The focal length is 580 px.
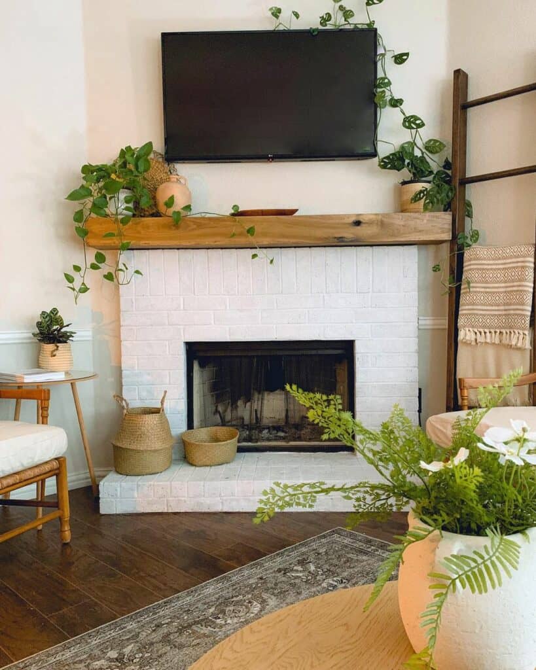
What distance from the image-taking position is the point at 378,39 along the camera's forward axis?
9.52ft

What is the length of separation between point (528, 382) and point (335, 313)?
3.14 feet

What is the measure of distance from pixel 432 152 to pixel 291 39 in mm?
896

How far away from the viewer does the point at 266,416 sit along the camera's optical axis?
317 cm

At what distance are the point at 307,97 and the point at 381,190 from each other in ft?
1.94

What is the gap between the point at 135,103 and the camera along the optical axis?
297cm

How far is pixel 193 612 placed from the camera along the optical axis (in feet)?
5.69

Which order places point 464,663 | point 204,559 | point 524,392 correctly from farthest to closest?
point 524,392, point 204,559, point 464,663

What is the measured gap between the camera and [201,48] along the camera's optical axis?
286 centimetres

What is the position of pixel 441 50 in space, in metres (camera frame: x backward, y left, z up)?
(-2.92, -0.88, 1.44)

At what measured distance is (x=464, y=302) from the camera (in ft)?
9.36

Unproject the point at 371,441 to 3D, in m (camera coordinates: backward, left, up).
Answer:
(-0.91, -0.16, -0.17)

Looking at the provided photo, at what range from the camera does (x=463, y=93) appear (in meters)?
2.84

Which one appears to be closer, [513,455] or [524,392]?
[513,455]

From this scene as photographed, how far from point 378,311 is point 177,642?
1858mm

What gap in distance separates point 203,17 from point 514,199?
180 cm

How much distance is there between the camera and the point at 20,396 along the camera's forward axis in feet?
7.71

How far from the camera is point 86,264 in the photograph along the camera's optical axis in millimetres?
2980

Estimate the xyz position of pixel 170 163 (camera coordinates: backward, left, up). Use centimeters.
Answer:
(-297, 50, 88)

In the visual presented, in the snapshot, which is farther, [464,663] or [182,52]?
[182,52]

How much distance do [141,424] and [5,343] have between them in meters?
0.76

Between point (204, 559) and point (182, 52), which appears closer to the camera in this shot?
point (204, 559)

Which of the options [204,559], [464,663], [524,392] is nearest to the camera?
[464,663]
